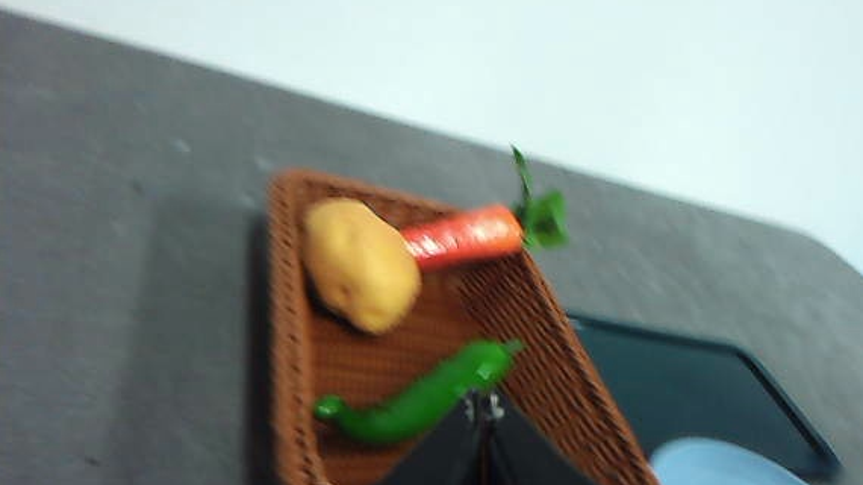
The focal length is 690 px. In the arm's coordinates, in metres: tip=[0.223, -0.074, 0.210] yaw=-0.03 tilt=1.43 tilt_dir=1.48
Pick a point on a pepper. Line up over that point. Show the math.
Pepper: pixel (414, 397)
Spot straight below the gripper: below the image
Error right in the image ≈ 0.026 m
Error up in the image ≈ 0.199 m
Image right, in the arm's axes = (cos(yaw), sin(yaw)) = (cos(-0.03), sin(-0.03)) = (1.000, -0.030)
Image up, in the arm's axes = (-sin(yaw), cos(yaw)) = (0.030, 1.000)
Move = error right * image right + error up * image up = 0.026 * (1.000, -0.030) + 0.199 * (0.030, 1.000) = (0.032, 0.198) m
New position = tip + move = (0.223, -0.074) + (0.032, 0.198) = (0.255, 0.124) m
Length of the move = sqrt(0.032^2 + 0.198^2) = 0.201 m
Lined up before moving (within 0.02 m)? 0.201 >= 0.02, so no
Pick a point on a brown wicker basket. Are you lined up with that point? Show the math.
Brown wicker basket: pixel (551, 366)
Spot straight below the gripper: below the image
Error right in the image ≈ 0.111 m
Error up in the image ≈ 0.259 m
Image right, in the arm's axes = (cos(yaw), sin(yaw)) = (cos(-0.03), sin(-0.03)) = (1.000, -0.030)
Image up, in the arm's axes = (-sin(yaw), cos(yaw)) = (0.030, 1.000)
Move = error right * image right + error up * image up = 0.111 * (1.000, -0.030) + 0.259 * (0.030, 1.000) = (0.119, 0.256) m
New position = tip + move = (0.223, -0.074) + (0.119, 0.256) = (0.342, 0.182) m
Length of the move = sqrt(0.119^2 + 0.256^2) = 0.282 m
Lined up (within 0.02 m)? 0.282 >= 0.02, so no
